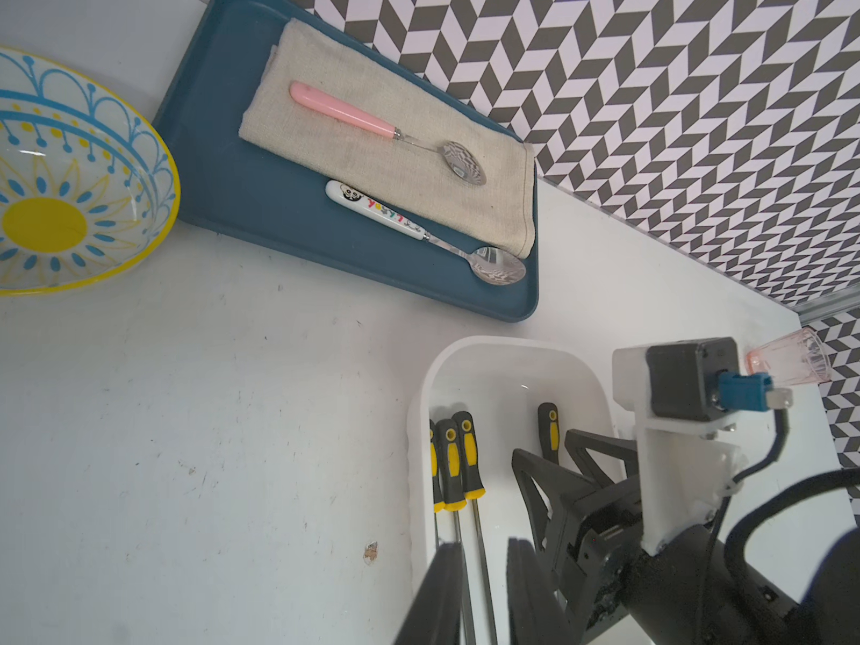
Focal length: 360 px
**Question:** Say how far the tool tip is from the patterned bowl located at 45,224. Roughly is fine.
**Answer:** 301 mm

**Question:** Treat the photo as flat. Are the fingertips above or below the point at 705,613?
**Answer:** Above

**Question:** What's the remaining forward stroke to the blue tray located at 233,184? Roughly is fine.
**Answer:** 237 mm

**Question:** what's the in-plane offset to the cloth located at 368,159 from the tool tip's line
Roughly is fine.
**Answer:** 82 mm to the left / 77 mm up

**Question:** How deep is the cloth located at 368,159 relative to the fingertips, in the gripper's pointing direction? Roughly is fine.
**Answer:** 303 mm

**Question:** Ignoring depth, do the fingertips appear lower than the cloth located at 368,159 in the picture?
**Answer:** Yes

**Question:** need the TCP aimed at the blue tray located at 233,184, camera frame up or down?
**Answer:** Up

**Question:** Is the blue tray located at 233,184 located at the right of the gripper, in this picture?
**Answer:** No

